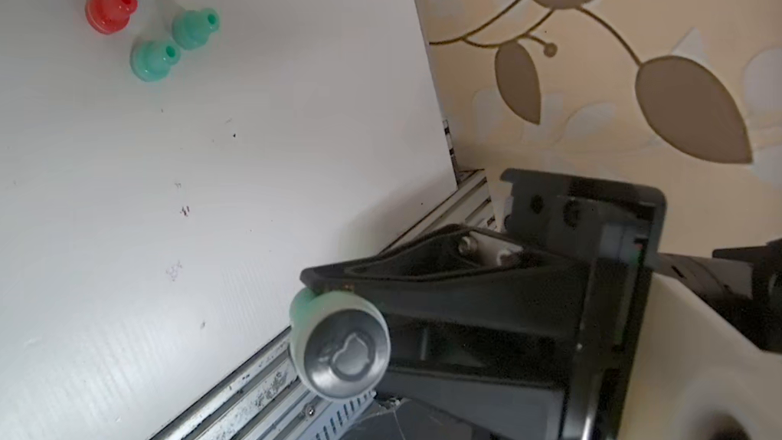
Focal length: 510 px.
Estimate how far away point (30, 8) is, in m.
0.33
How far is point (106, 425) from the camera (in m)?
0.36
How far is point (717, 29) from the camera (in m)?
0.55
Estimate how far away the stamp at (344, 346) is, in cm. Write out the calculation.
Real span ~ 2.7 cm
Edges: (288, 341), (389, 350)
Span in pixels = sqrt((389 - 288)**2 + (350 - 341)**2) = 101 px
Distance from the camera = focal length * real span / span in pixels = 510 * 2.7 / 101 = 13.6 cm
